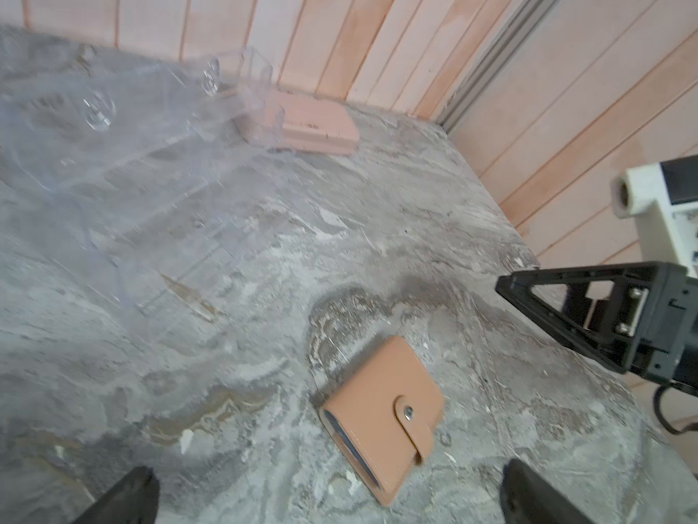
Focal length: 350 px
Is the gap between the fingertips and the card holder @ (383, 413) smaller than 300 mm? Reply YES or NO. YES.
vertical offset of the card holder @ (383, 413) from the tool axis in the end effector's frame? 117 mm down.
